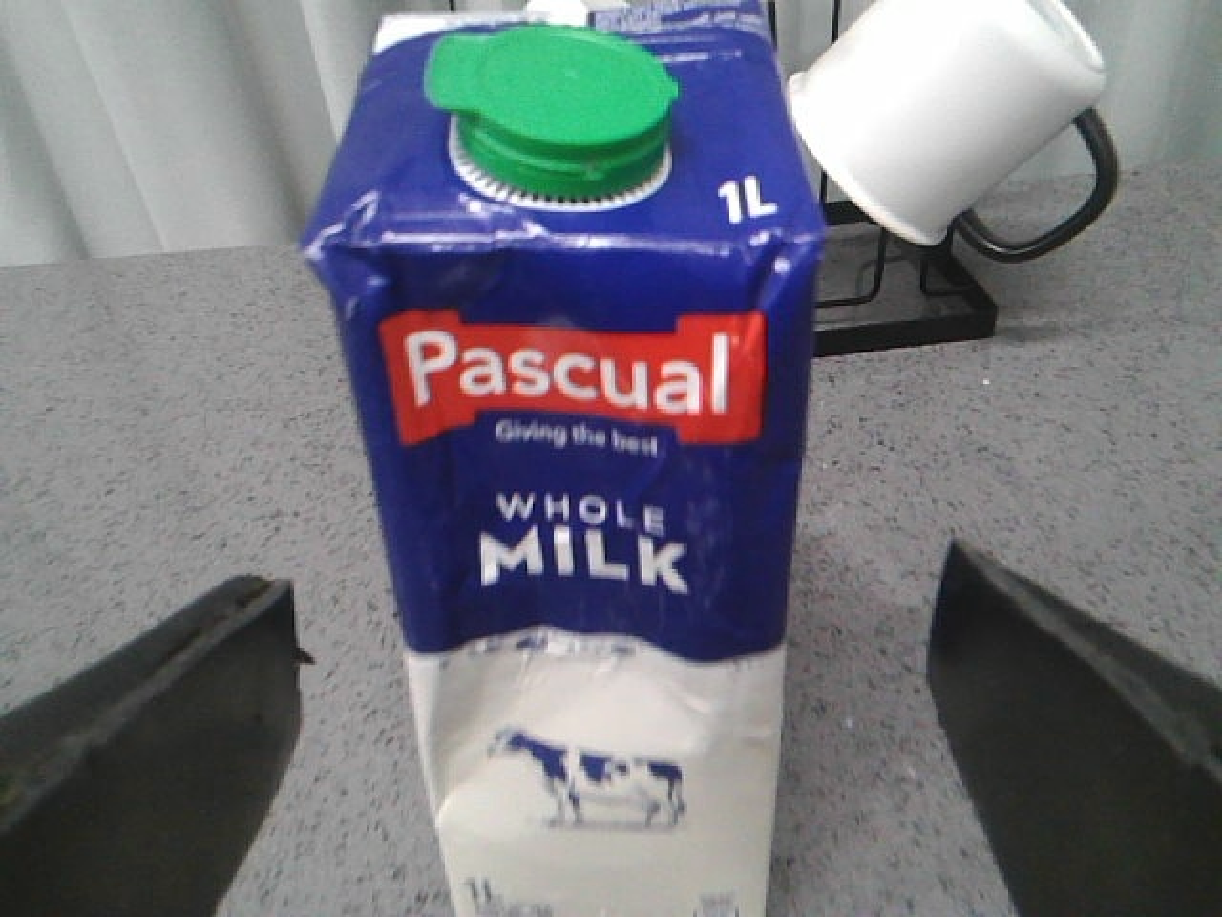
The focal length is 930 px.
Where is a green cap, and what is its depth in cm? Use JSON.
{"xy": [548, 106], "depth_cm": 12.5}
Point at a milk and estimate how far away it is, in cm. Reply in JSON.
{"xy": [592, 480], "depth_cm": 14.6}
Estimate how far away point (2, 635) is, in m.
0.33
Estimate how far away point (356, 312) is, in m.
0.13
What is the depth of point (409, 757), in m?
0.28
